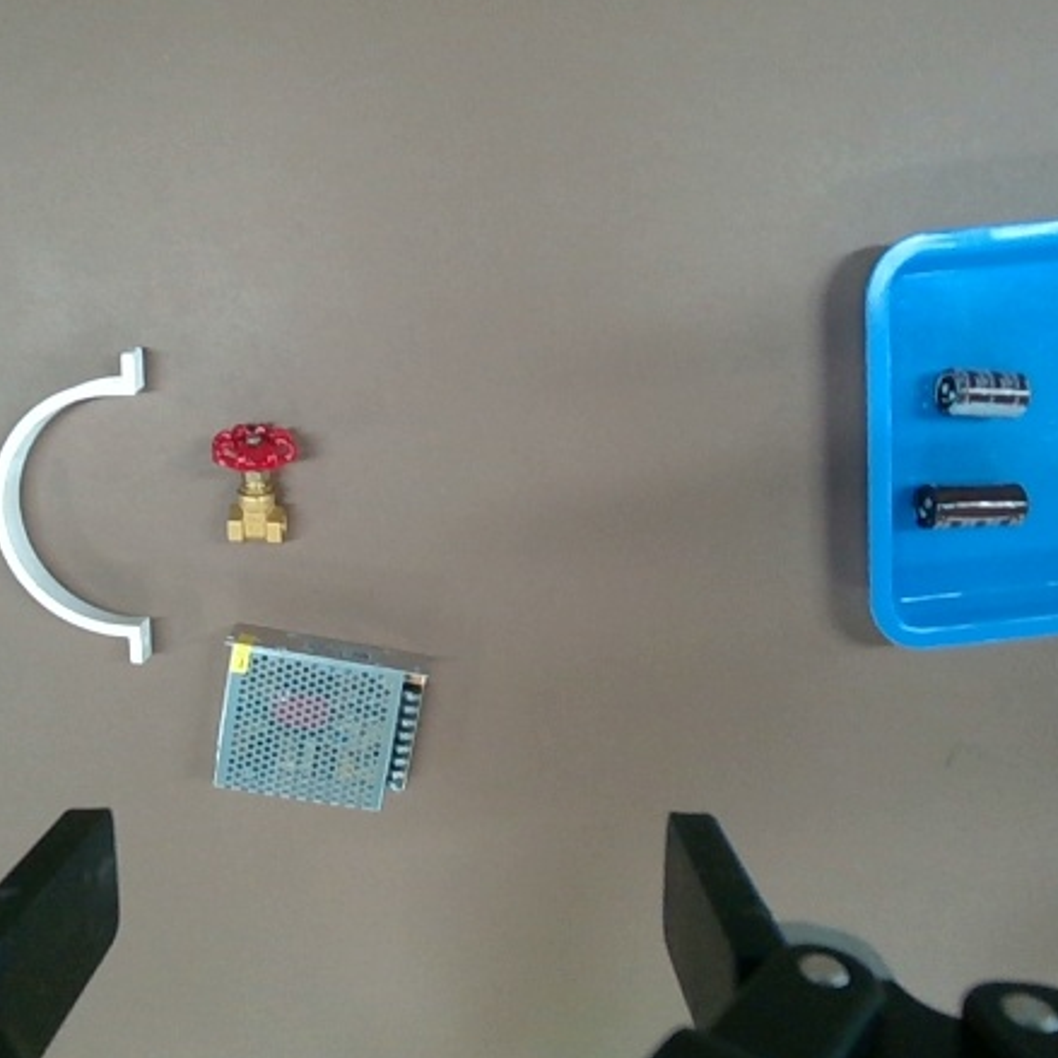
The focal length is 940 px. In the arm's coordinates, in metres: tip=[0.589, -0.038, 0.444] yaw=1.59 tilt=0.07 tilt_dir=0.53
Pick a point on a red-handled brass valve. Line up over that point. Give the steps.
Red-handled brass valve: pixel (251, 451)
Going straight down, the gripper lands at: (409, 504)
Gap right in the picture ~ -0.093 m
Gap up in the picture ~ 0.040 m
Picture right, in the arm's axes = (cos(yaw), sin(yaw)) = (cos(1.59), sin(1.59)) = (-0.019, 1.000)
Picture up, in the arm's axes = (-sin(yaw), cos(yaw)) = (-1.000, -0.019)
Move = gap right * picture right + gap up * picture up = -0.093 * (-0.019, 1.000) + 0.040 * (-1.000, -0.019) = (-0.038, -0.094) m
Goal = tip + move = (0.589, -0.038) + (-0.038, -0.094) = (0.551, -0.132) m
Length of the move = sqrt((-0.038)**2 + (-0.094)**2) = 0.101 m
Lined up to begin with (within 0.02 m)? 0.101 >= 0.02, so no
